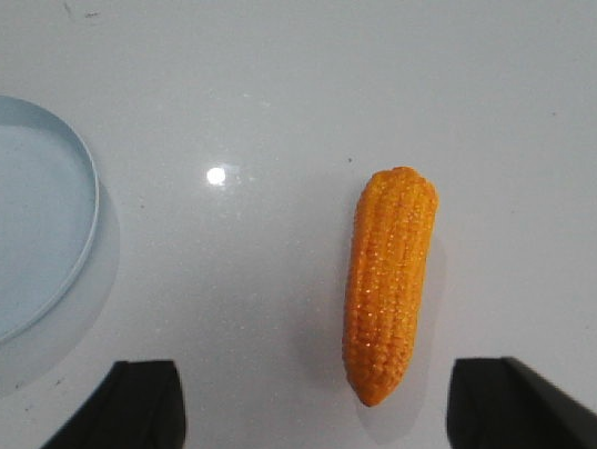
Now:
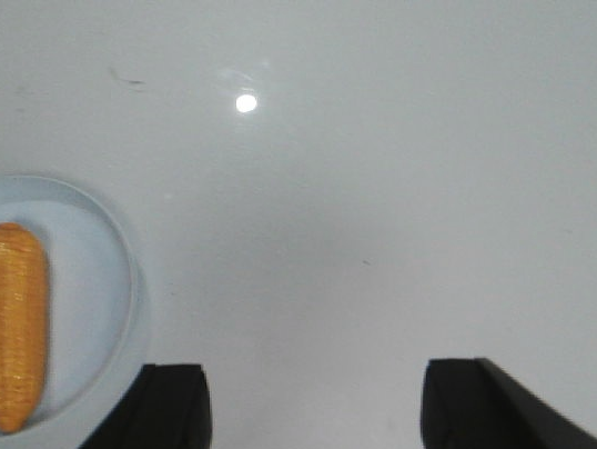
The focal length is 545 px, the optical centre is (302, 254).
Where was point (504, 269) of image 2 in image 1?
[488, 149]
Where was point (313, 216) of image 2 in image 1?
[284, 118]
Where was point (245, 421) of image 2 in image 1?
[227, 323]
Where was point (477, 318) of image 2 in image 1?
[467, 197]
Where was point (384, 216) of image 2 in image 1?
[358, 112]
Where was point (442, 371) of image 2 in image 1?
on the gripper
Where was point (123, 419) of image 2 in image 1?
on the gripper
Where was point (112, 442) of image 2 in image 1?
on the gripper
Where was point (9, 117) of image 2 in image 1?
out of view
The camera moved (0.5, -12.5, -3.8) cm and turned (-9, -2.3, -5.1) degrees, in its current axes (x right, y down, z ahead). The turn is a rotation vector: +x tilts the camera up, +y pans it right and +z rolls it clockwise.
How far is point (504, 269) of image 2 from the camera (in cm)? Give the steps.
Same point in image 1: (488, 149)
Lens distortion: small
Without the rotation = (488, 149) rotated by (9, 2.3, 5.1) degrees = (534, 74)
Disparity in y = 74 - 269 = -195 px
Pixels from centre = 74 - 254 = -180 px
Depth = (focal length · move down - pixels from centre · move ahead) / disparity = (545 · (-12.5) - (-180) · (-3.8)) / (-195) = (-6812.5 - 684) / (-195) = -7496.5 / (-195) = 38.4 cm
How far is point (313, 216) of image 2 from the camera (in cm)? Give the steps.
Same point in image 1: (284, 118)
Lens distortion: small
Without the rotation = (284, 118) rotated by (9, 2.3, 5.1) degrees = (322, 23)
Disparity in y = 23 - 216 = -193 px
Pixels from centre = 23 - 254 = -231 px
Depth = (focal length · move down - pixels from centre · move ahead) / disparity = (545 · (-12.5) - (-231) · (-3.8)) / (-193) = (-6812.5 - 877.8) / (-193) = -7690.3 / (-193) = 39.8 cm
